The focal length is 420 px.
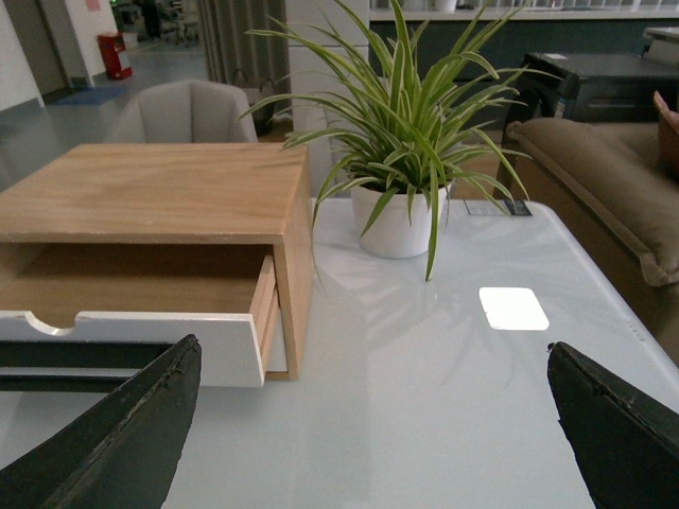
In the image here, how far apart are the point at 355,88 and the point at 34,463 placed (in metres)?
0.64

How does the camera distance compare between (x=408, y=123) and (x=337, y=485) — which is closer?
(x=337, y=485)

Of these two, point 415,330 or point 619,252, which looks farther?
point 619,252

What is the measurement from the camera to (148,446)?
7.6cm

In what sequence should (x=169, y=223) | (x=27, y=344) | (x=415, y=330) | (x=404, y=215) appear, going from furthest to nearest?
(x=404, y=215) > (x=415, y=330) > (x=169, y=223) > (x=27, y=344)

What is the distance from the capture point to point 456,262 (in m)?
0.75

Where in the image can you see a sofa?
[604, 180]

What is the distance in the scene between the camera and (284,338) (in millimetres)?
476

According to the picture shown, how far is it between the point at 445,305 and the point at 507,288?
119mm

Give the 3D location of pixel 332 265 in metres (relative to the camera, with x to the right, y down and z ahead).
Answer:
(-0.013, 0.011, 0.742)

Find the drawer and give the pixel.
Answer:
(139, 339)

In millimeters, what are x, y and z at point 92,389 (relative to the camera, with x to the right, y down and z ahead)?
(-191, 101, 323)

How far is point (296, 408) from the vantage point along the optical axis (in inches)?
19.27

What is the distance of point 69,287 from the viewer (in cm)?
47.2

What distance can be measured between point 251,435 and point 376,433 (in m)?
0.14

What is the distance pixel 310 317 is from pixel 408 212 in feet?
0.72

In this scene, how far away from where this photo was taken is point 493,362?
55.4 centimetres

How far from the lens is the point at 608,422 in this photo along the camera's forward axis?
3.12 inches

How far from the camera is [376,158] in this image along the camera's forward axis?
0.66m
